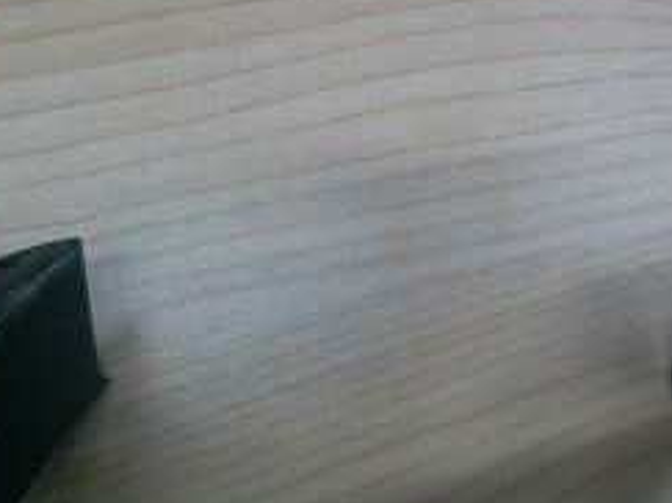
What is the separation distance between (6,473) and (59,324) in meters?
0.019

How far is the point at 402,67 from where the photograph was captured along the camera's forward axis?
0.148 m

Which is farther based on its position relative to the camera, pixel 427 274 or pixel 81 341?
pixel 427 274

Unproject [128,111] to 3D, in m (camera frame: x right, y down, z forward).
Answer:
(-0.049, -0.033, 0.139)

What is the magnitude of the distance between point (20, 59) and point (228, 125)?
0.178 feet

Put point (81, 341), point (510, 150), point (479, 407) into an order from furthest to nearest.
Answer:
point (510, 150) > point (479, 407) > point (81, 341)

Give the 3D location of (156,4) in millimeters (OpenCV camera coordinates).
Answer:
(-46, -64, 152)

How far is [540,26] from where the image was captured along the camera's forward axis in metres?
0.155

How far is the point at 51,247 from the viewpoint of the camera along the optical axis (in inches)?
3.30

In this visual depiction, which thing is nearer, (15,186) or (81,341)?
(81,341)

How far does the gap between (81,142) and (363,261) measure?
70mm

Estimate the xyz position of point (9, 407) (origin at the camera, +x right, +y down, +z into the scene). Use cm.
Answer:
(-3.8, 1.8, 7.0)

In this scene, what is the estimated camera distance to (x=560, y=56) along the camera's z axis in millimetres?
152

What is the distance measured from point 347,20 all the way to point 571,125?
6.2 cm

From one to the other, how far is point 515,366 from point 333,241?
4.5 centimetres

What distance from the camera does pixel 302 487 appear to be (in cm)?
11.0

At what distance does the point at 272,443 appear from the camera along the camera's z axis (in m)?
0.112

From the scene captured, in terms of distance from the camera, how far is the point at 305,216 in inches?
5.16

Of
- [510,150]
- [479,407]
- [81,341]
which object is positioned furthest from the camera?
[510,150]

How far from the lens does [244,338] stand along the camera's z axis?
4.72 inches

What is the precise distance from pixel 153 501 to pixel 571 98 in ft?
0.422

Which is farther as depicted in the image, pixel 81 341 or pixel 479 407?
pixel 479 407

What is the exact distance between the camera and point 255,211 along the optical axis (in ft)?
0.429
